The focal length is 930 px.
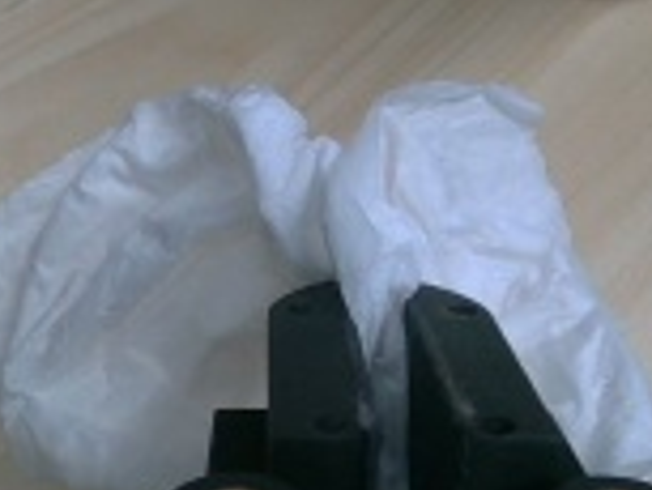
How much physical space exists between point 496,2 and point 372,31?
36 mm

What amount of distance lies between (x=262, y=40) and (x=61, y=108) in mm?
49

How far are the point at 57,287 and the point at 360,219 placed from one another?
4.0 centimetres

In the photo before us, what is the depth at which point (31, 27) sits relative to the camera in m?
0.198

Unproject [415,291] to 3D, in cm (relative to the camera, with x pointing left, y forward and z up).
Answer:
(-1.0, 10.8, -0.6)

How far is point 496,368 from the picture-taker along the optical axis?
88 millimetres

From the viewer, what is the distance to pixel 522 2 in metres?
0.237

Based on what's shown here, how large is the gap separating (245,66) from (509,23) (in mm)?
70

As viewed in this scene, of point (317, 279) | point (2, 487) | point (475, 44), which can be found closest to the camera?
point (317, 279)

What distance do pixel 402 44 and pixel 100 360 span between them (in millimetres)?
130

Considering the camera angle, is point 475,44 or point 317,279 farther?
point 475,44

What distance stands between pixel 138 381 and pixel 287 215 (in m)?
0.028

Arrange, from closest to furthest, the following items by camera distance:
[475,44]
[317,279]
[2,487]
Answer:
[317,279] < [2,487] < [475,44]

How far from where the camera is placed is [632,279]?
8.00 inches

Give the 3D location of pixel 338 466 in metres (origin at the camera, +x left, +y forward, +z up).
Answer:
(-0.001, 0.078, -0.019)

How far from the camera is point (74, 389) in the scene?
114mm

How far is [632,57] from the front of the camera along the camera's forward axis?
0.778 ft

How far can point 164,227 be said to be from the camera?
11.8 centimetres

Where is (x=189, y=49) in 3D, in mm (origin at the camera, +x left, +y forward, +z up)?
(30, 205, 43)

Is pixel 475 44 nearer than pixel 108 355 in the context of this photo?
No

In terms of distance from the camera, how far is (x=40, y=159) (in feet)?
0.598

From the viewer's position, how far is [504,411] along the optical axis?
0.081 m
